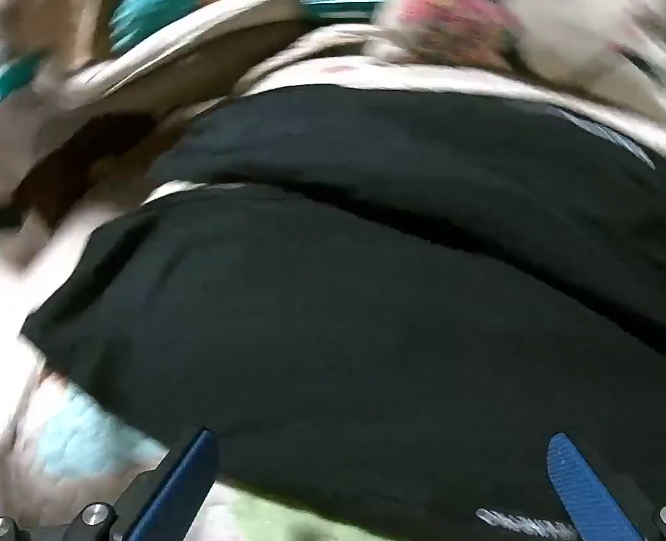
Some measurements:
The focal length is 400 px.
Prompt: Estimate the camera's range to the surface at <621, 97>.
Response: About 31.5 centimetres from the camera.

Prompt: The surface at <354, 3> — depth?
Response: Close to 48.0 centimetres.

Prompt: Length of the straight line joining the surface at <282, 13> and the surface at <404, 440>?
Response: Around 63.6 centimetres.

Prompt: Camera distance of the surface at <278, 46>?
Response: The depth is 57.0 centimetres.

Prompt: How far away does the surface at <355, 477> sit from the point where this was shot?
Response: Roughly 12.3 centimetres from the viewpoint.

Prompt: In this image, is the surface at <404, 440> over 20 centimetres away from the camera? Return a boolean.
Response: false

